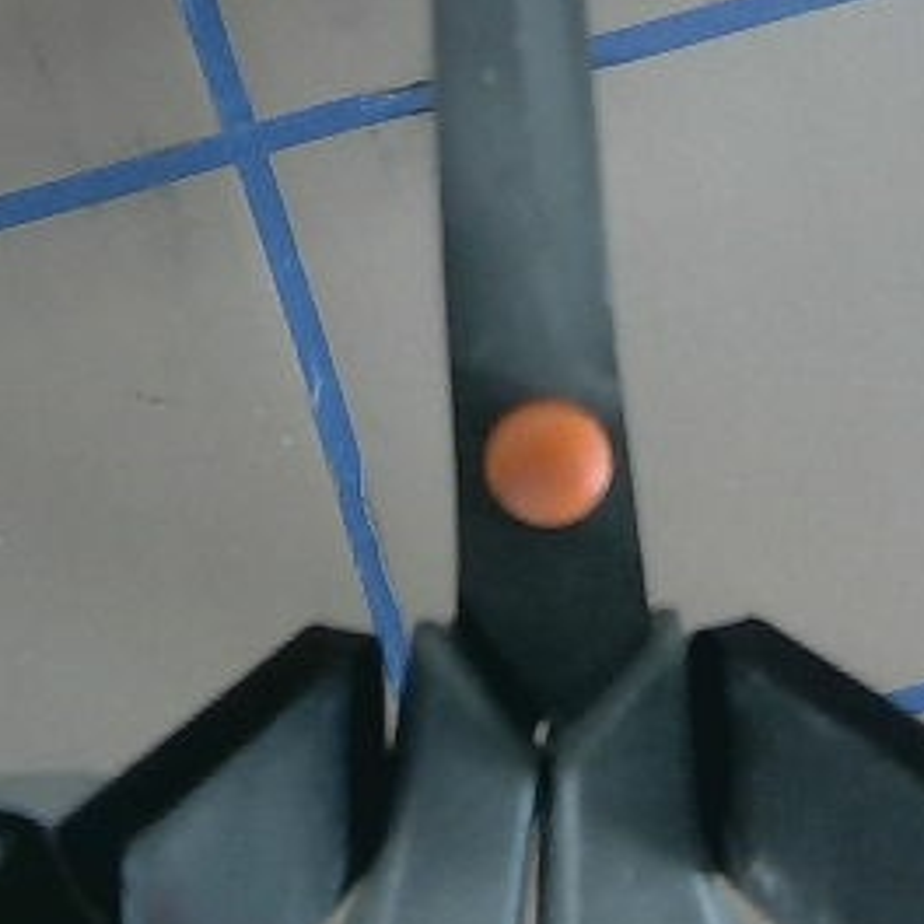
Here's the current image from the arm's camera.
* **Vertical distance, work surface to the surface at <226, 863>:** 37.5 cm
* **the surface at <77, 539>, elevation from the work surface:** 0.0 cm
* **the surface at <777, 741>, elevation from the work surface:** 36.5 cm
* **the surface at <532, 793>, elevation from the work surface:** 36.0 cm
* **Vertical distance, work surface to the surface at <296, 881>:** 36.6 cm
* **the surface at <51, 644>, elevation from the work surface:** 0.0 cm
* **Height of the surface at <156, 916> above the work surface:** 38.2 cm
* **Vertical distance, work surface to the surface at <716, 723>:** 35.8 cm
